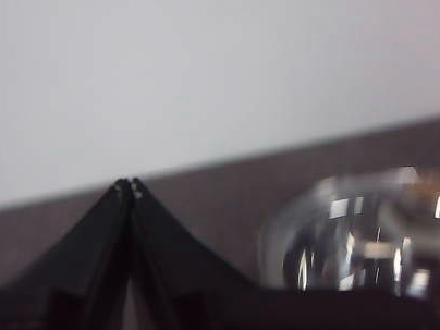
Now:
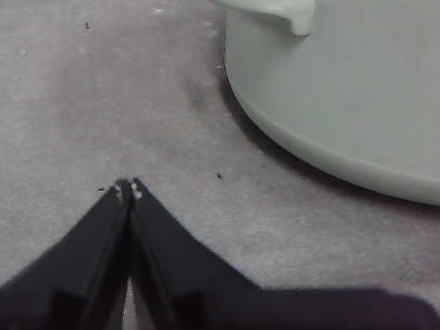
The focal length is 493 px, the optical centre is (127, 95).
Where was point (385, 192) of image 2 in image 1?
out of view
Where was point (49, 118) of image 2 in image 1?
out of view
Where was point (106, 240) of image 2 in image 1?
on the gripper
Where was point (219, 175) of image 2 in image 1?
out of view
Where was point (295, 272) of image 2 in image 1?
out of view
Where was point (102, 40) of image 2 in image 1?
hidden
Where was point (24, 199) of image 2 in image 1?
out of view
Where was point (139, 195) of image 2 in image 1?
on the gripper
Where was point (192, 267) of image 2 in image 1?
on the gripper
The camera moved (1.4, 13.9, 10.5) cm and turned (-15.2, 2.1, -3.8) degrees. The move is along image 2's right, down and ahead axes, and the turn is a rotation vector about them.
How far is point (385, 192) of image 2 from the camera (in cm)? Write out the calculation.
Same point in image 1: out of view, so can't triangulate
Depth ≈ 25.9 cm
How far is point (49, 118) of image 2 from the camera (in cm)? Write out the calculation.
Same point in image 1: out of view, so can't triangulate
Depth ≈ 37.8 cm
